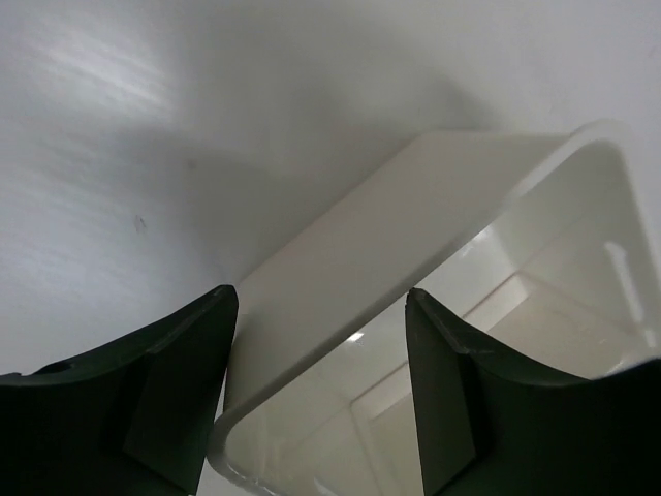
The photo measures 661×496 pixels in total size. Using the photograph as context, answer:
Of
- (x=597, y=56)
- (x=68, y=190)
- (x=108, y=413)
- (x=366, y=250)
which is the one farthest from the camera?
(x=597, y=56)

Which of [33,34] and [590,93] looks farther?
[590,93]

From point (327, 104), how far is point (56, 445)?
0.492 ft

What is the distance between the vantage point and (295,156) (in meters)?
0.177

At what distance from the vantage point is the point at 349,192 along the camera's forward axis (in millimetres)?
190

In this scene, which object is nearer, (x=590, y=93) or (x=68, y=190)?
(x=68, y=190)

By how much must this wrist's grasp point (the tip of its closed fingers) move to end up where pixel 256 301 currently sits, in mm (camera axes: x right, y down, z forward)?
(-23, 3, 10)

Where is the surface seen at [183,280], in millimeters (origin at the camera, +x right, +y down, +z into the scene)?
(-66, 13, 183)

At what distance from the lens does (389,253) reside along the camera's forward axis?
123mm

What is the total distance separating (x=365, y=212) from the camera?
0.523 ft

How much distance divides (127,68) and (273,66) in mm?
54

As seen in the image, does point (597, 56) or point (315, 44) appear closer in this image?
point (315, 44)

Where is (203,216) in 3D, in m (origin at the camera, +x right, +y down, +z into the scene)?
(-0.055, -0.015, 0.175)

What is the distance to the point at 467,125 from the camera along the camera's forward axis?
19.4 centimetres

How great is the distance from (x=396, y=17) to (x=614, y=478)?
174 millimetres

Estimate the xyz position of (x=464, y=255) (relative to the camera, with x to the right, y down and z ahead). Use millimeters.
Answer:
(73, 2, 221)

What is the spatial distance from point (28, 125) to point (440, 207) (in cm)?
14.7

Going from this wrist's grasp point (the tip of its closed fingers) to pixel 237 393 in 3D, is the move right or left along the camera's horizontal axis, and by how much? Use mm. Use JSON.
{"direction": "left", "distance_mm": 21}

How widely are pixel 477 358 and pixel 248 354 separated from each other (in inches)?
2.94

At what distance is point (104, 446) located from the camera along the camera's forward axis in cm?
6.9

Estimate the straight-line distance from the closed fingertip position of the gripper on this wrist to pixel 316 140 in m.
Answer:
0.071

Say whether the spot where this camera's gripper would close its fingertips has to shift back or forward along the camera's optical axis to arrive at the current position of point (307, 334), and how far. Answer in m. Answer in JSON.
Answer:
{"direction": "back", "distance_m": 0.033}

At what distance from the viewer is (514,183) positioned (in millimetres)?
109

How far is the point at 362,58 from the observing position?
0.169m

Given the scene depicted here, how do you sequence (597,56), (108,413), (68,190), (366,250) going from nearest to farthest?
(108,413) → (366,250) → (68,190) → (597,56)

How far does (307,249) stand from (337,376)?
9.6cm

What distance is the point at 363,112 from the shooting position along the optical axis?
0.582ft
